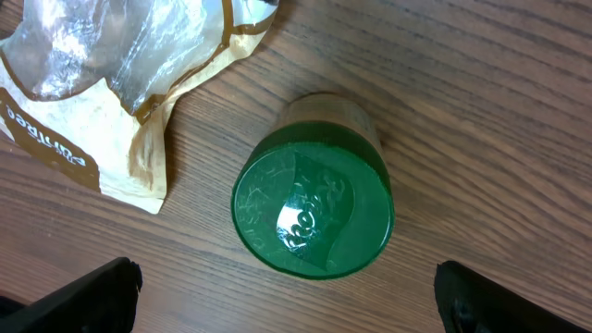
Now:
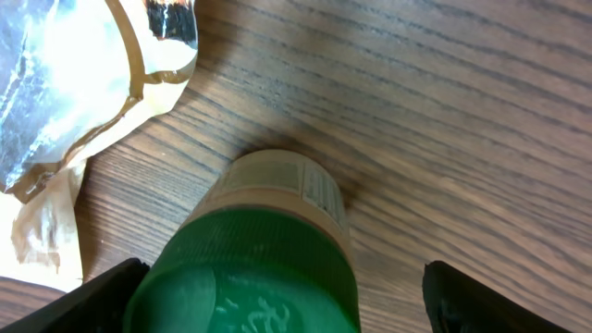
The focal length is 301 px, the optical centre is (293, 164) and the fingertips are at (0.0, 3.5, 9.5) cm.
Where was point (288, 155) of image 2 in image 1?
[336, 98]
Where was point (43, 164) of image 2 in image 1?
[157, 95]
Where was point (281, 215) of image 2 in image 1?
[338, 126]
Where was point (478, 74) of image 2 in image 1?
[500, 30]
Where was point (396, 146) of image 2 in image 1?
[426, 93]
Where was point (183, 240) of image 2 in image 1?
[272, 139]
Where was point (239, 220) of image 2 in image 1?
[311, 126]
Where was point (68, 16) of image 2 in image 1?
out of view
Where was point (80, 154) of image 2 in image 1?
[176, 91]
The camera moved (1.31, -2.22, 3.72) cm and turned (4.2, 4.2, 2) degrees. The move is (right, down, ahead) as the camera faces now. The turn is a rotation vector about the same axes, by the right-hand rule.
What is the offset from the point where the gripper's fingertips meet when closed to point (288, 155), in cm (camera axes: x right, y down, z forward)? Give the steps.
Same point in image 1: (336, 98)
Lens distortion: small
With the camera's turn undone = (336, 98) rotated by (-4.2, -4.2, -2) degrees = (311, 120)
Shift in y = 120 − 155 = -35 px
Pixels from centre = 120 − 164 = -44 px
Depth = (focal length × move down − pixels from centre × move ahead) / shift = (301 × (-2.22) − (-44) × 3.72) / (-35) = (-668.22 − (-163.68)) / (-35) = -504.54 / (-35) = 14.4 cm
Right of the camera = (x − centre x) × depth / focal length = (288 − 293) × 14.4 / 301 = -0.2 cm
Down from the camera = (y − centre y) × depth / focal length = (155 − 164) × 14.4 / 301 = -0.4 cm
From the fingertips = (right, down, depth) − fingertips = (-0.2, -0.4, 14.4) − (0.0, 3.5, 9.5) = (-0.2, -3.9, 4.9) cm
If I closed now, would that point be between the fingertips? no
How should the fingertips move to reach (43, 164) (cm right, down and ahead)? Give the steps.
Same point in image 1: (157, 95)
Lens distortion: small
With the camera's turn undone = (157, 95) rotated by (-4.2, -4.2, -2) degrees = (130, 121)
Shift in x = 130 − 43 = 87 px
Pixels from centre = 130 − 293 = -163 px
Depth = (focal length × move right − pixels from centre × move ahead) / shift = (301 × 1.31 − (-163) × 3.72) / 87 = (394.31 − (-606.36)) / 87 = 1000.67 / 87 = 11.5 cm
Right of the camera = (x − centre x) × depth / focal length = (43 − 293) × 11.5 / 301 = -9.6 cm
Down from the camera = (y − centre y) × depth / focal length = (164 − 164) × 11.5 / 301 = 0.0 cm
From the fingertips = (right, down, depth) − fingertips = (-9.6, 0.0, 11.5) − (0.0, 3.5, 9.5) = (-9.6, -3.5, 2.0) cm
If I closed now, would that point be between the fingertips? no
